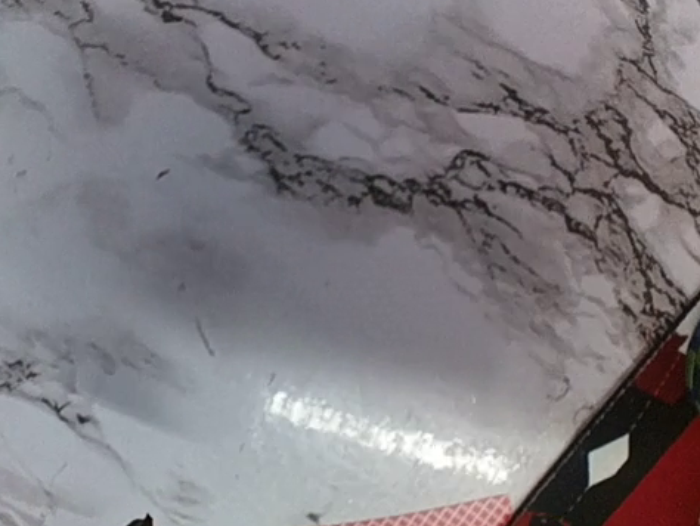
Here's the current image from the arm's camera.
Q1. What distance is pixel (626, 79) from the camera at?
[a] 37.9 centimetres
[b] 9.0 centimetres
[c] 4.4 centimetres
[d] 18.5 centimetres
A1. b

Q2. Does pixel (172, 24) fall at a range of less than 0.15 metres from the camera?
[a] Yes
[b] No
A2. a

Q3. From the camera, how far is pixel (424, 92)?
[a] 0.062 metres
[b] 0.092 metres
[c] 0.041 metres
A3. b

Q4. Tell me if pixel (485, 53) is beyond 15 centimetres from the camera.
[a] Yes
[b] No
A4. b

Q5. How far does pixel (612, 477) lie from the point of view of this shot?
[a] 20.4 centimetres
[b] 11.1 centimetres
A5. b

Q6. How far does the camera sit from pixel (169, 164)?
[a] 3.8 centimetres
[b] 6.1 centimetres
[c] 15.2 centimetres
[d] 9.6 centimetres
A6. d

